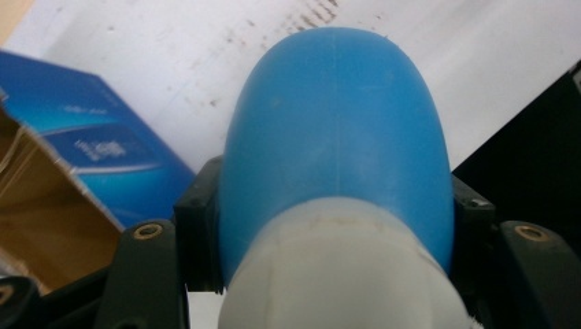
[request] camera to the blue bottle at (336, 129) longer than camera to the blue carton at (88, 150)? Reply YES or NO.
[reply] NO
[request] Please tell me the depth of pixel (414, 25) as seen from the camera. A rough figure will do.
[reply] 332 mm
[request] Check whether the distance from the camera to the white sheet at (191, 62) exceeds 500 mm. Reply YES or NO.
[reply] NO
